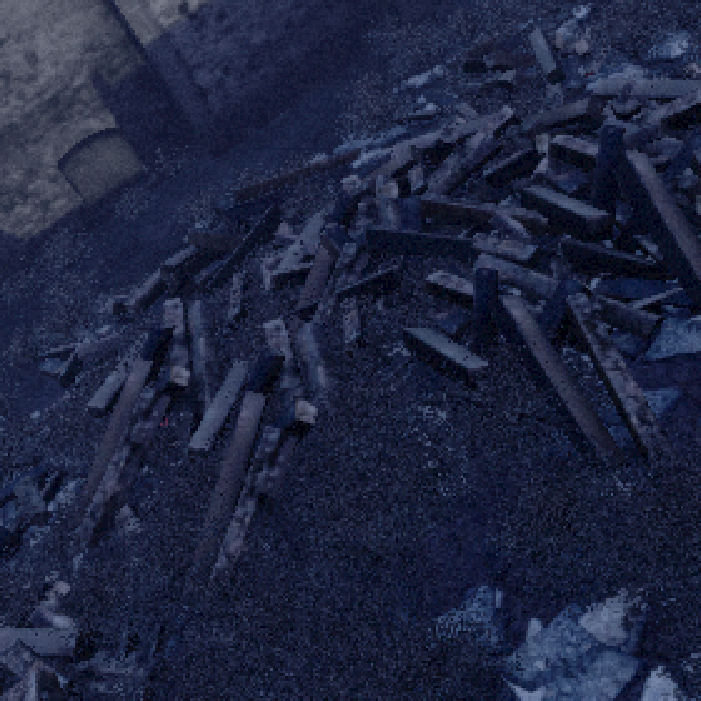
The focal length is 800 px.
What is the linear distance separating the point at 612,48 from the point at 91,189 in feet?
33.4

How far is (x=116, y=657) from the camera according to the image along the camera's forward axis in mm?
6106

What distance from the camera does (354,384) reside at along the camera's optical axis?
697 centimetres

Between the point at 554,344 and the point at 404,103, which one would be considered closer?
the point at 554,344

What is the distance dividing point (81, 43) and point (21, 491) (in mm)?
9192

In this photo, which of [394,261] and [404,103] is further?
[404,103]

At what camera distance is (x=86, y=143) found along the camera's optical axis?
1560cm

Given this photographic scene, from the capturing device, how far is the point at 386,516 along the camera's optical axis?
5635mm

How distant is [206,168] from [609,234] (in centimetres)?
987

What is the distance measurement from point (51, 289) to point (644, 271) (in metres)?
9.95

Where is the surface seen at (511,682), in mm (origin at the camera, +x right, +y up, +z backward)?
(932, -1914, -4497)

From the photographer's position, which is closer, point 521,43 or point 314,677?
point 314,677

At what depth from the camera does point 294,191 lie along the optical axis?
35.2ft

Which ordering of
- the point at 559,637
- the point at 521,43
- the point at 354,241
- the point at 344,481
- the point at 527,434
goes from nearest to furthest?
1. the point at 559,637
2. the point at 527,434
3. the point at 344,481
4. the point at 354,241
5. the point at 521,43

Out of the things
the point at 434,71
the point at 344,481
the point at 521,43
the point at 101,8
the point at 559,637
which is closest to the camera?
the point at 559,637

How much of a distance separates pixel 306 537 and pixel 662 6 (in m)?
8.19

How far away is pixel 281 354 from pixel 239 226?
4.49m

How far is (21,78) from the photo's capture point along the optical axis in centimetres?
1440

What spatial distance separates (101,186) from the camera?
1598 centimetres

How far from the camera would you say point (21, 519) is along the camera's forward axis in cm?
837

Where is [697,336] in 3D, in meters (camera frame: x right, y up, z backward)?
(2.54, 0.09, -5.82)

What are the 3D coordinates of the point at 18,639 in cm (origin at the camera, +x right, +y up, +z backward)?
(-264, -232, -636)

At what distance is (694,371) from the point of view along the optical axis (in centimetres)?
570
